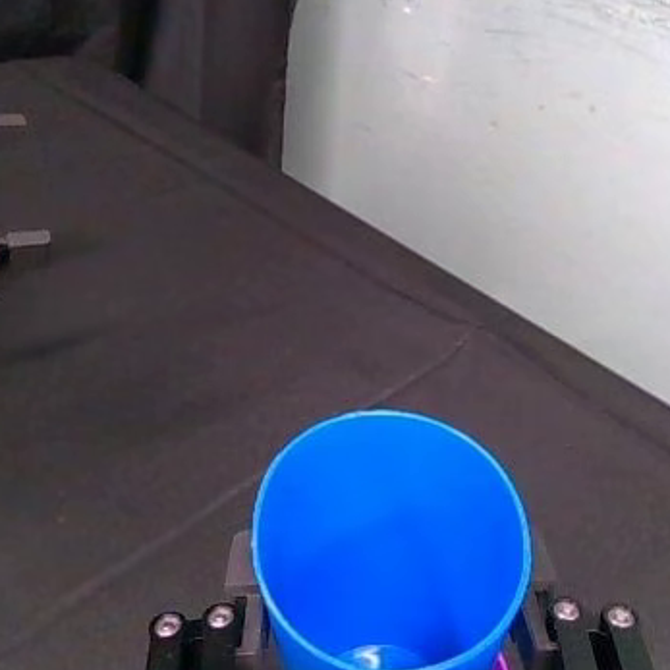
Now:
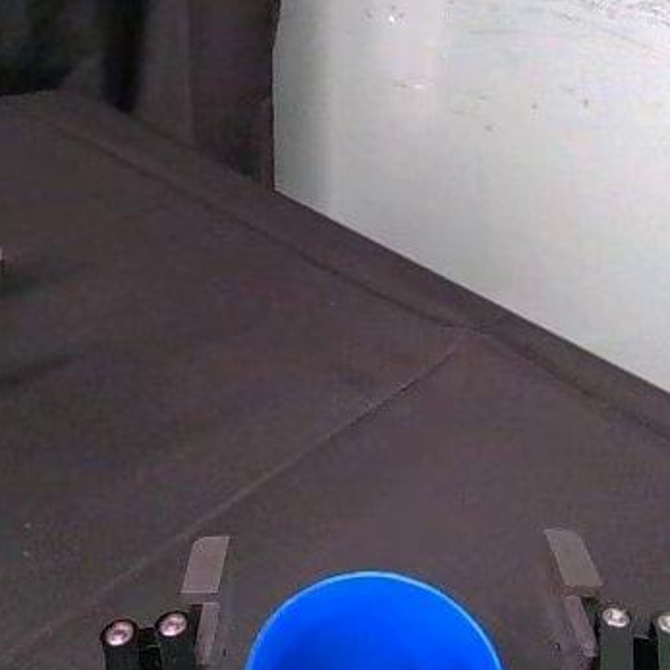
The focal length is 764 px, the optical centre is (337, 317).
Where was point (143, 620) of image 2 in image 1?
[173, 587]
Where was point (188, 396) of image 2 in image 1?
[209, 377]
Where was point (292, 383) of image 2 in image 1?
[307, 370]
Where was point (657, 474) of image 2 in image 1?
[644, 475]
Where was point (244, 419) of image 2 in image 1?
[262, 403]
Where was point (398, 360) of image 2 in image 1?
[407, 353]
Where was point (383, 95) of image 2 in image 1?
[392, 83]
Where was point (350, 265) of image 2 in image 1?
[362, 257]
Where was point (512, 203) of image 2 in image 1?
[512, 199]
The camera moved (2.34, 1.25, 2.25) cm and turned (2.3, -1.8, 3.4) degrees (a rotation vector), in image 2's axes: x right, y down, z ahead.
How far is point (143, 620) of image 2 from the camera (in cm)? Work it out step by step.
Match in image 1: (173, 587)
Lens distortion: small
Without the rotation = (173, 587) rotated by (-2.3, 1.8, -3.4) degrees = (213, 629)
Parallax in x = 213 − 143 = 70 px
Pixels from centre = 213 − 337 = -124 px
Depth = (focal length × move right − pixels from centre × move ahead) / parallax = (764 × 2.34 − (-124) × 2.25) / 70 = (1787.76 − (-279)) / 70 = 2066.76 / 70 = 29.5 cm
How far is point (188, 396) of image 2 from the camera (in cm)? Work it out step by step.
Match in image 1: (209, 377)
Lens distortion: small
Without the rotation = (209, 377) rotated by (-2.3, 1.8, -3.4) degrees = (238, 414)
Parallax in x = 238 − 188 = 50 px
Pixels from centre = 238 − 337 = -99 px
Depth = (focal length × move right − pixels from centre × move ahead) / parallax = (764 × 2.34 − (-99) × 2.25) / 50 = (1787.76 − (-222.75)) / 50 = 2010.51 / 50 = 40.2 cm
